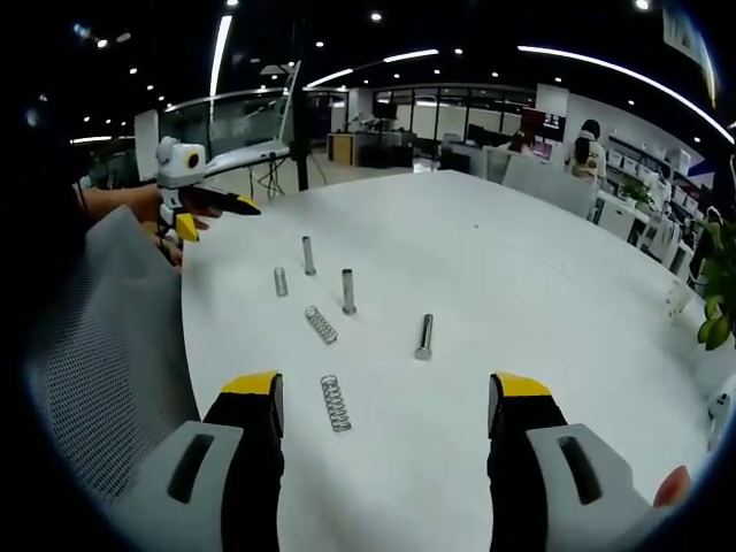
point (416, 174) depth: 1019 mm
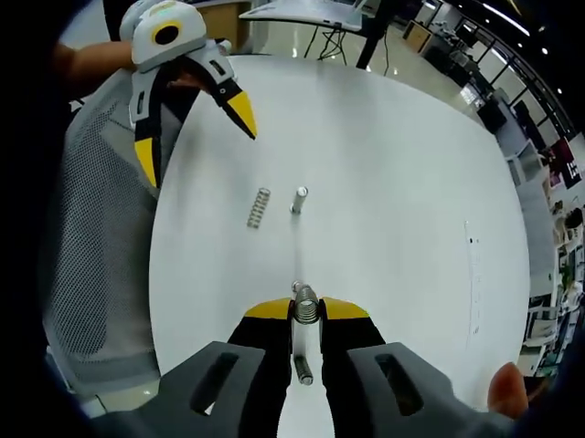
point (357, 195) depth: 275 mm
